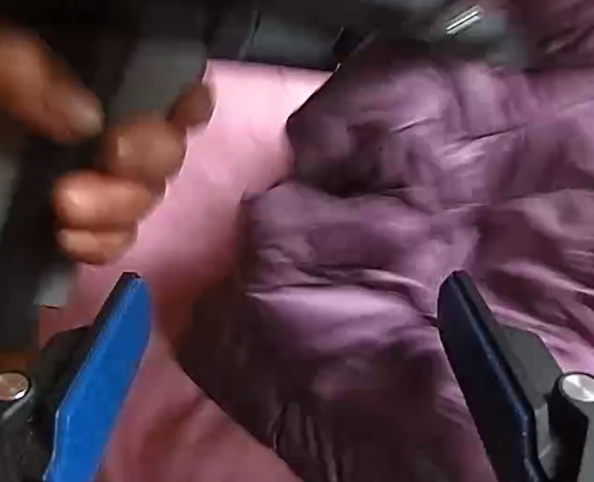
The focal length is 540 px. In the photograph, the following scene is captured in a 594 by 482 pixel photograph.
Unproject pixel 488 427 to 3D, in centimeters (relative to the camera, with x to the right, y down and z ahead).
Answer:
(3.4, 3.4, 8.8)

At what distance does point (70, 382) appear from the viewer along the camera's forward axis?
8.3cm

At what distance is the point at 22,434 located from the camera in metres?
0.072

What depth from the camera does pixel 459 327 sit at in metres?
0.106

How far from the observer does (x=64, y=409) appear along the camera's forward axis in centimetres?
7.7

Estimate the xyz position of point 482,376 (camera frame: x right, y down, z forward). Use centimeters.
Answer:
(3.4, 2.6, 9.3)

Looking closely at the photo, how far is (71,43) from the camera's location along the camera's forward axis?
0.132m

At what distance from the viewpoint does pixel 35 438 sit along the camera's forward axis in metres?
0.072

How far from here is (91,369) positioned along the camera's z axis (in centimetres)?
8.7

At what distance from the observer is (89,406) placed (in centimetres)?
8.4

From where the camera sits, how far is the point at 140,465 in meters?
0.218

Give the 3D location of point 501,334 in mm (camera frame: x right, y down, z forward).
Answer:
(39, 19, 96)
